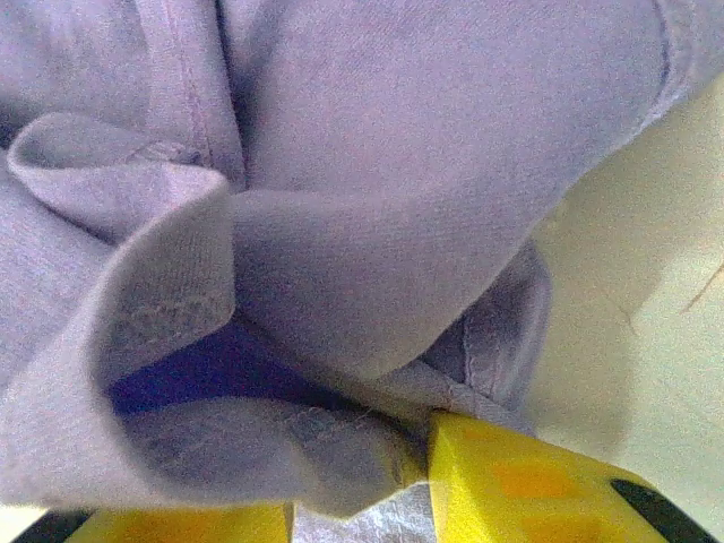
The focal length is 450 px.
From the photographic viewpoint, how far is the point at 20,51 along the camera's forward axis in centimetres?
11.2

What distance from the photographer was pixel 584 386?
0.091 metres

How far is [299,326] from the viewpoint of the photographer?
83 millimetres

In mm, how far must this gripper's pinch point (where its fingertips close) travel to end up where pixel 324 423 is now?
13

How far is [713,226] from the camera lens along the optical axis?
76mm

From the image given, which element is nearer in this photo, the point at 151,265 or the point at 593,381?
the point at 151,265

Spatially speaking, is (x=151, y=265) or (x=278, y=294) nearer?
(x=151, y=265)

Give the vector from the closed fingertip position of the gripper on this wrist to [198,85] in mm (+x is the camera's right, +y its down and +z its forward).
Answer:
(-37, -75, 3)

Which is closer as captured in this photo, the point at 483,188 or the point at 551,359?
the point at 483,188

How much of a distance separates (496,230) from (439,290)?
0.014 meters

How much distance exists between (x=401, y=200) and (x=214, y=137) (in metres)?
0.050

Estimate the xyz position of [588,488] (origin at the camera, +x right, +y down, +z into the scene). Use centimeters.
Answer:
(3.2, 3.0, 6.2)

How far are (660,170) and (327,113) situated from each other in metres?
0.063

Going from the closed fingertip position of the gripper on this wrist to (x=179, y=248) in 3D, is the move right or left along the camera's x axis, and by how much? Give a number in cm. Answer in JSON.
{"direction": "left", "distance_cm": 2.8}

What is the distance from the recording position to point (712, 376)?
3.17 inches

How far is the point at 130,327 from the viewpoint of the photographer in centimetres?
6.1

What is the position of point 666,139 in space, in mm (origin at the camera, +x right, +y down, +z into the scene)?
(53, -23, 76)

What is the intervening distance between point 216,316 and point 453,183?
4.4 centimetres

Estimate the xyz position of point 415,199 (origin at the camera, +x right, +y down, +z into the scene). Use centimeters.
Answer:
(0.9, -1.2, 7.4)

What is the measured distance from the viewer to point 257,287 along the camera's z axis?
0.271ft

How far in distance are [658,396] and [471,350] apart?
37 mm

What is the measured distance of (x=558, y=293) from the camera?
90 millimetres

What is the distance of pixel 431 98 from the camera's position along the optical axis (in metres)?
0.080

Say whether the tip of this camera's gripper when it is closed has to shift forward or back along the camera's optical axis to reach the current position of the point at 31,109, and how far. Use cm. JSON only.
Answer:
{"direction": "forward", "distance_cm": 2.0}

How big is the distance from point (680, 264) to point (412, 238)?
49 millimetres
